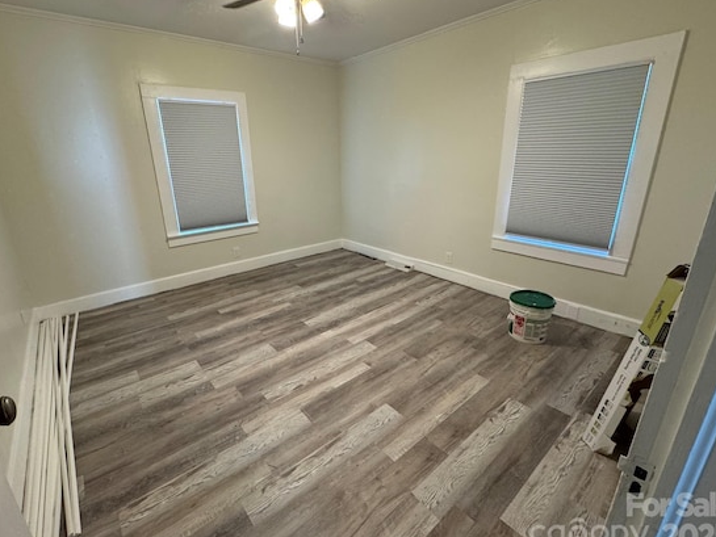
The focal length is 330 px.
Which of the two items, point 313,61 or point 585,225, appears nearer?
point 585,225

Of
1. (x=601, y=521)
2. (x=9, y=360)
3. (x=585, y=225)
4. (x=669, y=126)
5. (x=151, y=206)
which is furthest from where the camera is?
(x=151, y=206)

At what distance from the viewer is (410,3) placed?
8.51 ft

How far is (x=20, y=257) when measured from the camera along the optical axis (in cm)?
269

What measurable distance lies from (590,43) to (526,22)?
554 millimetres

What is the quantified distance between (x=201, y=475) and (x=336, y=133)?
13.9 feet

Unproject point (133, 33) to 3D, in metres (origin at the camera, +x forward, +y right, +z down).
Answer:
(2.83, -2.10, -2.20)

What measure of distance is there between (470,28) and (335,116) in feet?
6.69

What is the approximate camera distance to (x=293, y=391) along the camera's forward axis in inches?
83.3

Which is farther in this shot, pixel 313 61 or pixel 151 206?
pixel 313 61

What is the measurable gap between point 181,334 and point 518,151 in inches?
133

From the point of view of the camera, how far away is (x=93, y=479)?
1531 millimetres

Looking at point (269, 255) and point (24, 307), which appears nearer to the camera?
point (24, 307)

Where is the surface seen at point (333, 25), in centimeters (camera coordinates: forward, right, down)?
(298, -25, -231)

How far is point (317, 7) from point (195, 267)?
9.71 ft

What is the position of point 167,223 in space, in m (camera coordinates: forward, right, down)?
(3.45, -2.11, -0.50)

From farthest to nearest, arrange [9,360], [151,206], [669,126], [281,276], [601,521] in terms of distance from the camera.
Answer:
[281,276] > [151,206] > [669,126] > [9,360] > [601,521]

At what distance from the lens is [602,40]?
2.37 m

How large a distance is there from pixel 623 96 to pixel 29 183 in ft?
15.7

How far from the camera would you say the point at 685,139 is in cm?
222

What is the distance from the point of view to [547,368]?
236 centimetres

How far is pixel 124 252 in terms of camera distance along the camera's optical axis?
325cm

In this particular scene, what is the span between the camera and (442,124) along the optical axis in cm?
345
